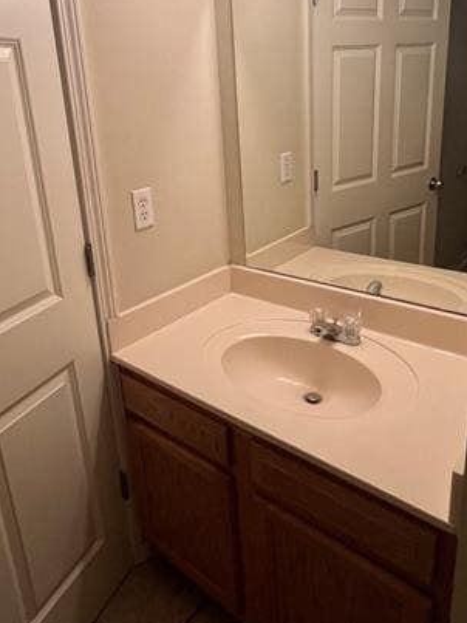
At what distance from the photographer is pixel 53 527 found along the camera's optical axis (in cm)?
126

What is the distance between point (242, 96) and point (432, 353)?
91 cm

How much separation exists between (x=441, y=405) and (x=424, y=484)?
0.79 feet

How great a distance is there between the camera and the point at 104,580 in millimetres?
1506

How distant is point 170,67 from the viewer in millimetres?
1226

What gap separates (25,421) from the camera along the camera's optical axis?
3.61ft

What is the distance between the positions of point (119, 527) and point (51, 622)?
0.29 m

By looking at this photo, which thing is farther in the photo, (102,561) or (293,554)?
(102,561)

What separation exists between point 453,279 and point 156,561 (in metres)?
1.28

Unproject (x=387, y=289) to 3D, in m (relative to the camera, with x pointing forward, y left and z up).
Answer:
(1.35, -0.42, 0.08)

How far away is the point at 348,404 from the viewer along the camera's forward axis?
128 cm

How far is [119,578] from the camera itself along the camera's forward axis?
5.20 ft

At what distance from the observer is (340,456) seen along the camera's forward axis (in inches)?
37.5

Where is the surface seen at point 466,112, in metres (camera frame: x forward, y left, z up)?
(1.12, -0.56, 0.49)

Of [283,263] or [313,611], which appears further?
[283,263]

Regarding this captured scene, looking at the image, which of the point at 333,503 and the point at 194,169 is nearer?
the point at 333,503

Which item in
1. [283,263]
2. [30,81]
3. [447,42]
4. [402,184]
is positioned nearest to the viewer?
[30,81]

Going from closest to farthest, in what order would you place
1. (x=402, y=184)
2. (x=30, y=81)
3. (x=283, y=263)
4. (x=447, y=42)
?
(x=30, y=81), (x=447, y=42), (x=402, y=184), (x=283, y=263)

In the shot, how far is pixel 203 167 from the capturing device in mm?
1427

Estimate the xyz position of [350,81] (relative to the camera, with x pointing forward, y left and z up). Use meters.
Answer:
(1.26, -0.32, 0.65)

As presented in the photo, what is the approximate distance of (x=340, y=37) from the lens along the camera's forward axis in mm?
1215

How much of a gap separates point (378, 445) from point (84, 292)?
0.75m

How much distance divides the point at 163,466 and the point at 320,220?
84cm
